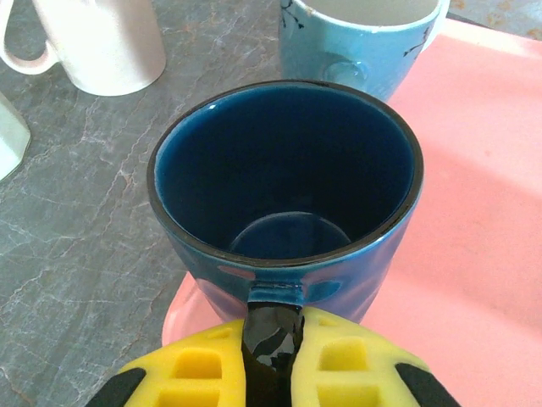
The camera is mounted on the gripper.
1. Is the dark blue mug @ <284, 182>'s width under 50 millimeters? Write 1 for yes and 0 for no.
0
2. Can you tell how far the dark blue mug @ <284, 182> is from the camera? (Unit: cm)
16.8 centimeters
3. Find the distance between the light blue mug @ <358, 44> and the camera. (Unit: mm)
154 millimeters
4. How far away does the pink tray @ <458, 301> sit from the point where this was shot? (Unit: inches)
7.6 inches
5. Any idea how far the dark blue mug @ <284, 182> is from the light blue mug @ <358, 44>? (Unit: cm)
7.3 centimeters
